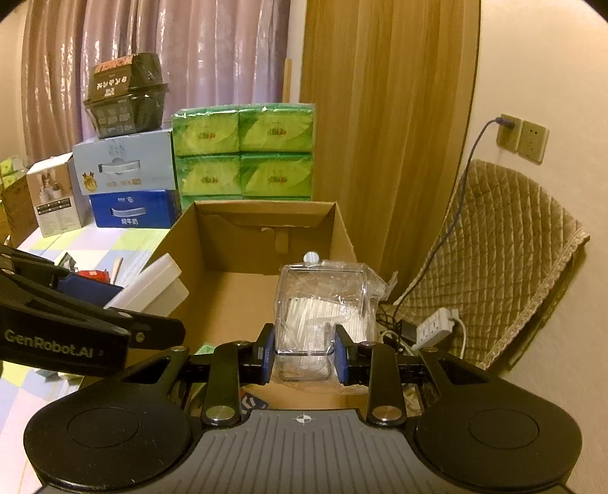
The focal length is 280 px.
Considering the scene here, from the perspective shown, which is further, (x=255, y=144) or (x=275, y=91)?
(x=275, y=91)

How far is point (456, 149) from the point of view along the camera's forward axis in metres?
0.73

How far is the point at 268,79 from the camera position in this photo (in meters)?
1.24

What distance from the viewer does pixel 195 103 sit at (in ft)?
4.24

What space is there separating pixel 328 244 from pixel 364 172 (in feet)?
1.33

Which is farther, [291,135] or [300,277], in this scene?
[291,135]

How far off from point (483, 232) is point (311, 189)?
1.438 ft

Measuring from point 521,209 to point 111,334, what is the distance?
2.242 feet

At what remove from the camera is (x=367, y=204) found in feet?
2.67

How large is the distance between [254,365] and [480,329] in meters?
0.65

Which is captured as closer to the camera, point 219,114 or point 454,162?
point 219,114

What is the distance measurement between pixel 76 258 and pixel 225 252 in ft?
1.20

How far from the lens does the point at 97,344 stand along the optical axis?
0.253ft

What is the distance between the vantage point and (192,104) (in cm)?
129.3

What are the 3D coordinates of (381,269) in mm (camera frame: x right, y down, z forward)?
(274, 22, 962)

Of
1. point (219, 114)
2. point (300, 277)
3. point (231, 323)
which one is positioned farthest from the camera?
point (219, 114)

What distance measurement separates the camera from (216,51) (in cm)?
113.8

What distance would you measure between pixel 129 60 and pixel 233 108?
26.3 cm

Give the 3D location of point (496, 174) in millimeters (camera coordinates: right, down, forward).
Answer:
(471, -215, 554)

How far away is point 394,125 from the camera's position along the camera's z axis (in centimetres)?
68.1

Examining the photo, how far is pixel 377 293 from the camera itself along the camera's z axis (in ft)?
0.52

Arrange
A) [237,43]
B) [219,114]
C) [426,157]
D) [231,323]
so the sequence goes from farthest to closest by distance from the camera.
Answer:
[237,43] > [426,157] > [219,114] > [231,323]

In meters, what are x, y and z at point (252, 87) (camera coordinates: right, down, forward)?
(-0.255, -0.902, 1.251)
